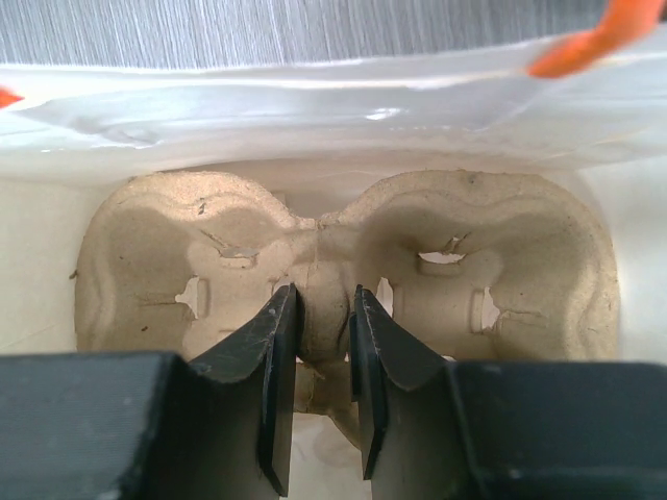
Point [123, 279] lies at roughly 173 millimeters from the camera.
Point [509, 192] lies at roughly 140 millimeters from the camera.
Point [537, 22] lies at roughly 298 millimeters from the camera.
